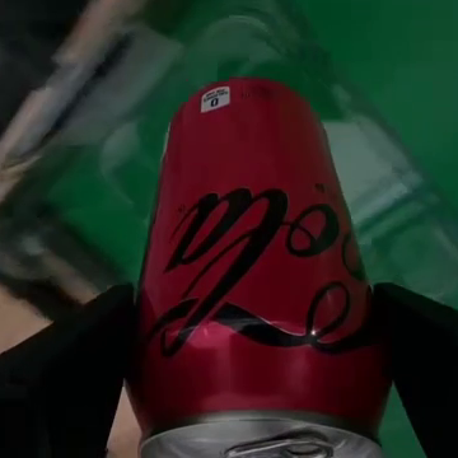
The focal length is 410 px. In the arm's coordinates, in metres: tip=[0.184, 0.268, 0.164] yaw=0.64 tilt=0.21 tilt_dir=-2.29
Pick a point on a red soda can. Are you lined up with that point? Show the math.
Red soda can: pixel (246, 255)
Spot straight below the gripper: (249, 304)
Offset right in the picture: about 0.001 m
Offset up in the picture: about 0.023 m
Picture right, in the arm's axes = (cos(yaw), sin(yaw)) = (cos(0.64), sin(0.64)) = (0.802, 0.597)
Picture up, in the arm's axes = (-sin(yaw), cos(yaw)) = (-0.597, 0.802)
Move = offset right * picture right + offset up * picture up = 0.001 * (0.802, 0.597) + 0.023 * (-0.597, 0.802) = (-0.013, 0.019) m
Goal = tip + move = (0.184, 0.268) + (-0.013, 0.019) = (0.171, 0.287) m
Length of the move = sqrt((-0.013)^2 + 0.019^2) = 0.023 m
Lined up (within 0.02 m)? 0.023 >= 0.02, so no
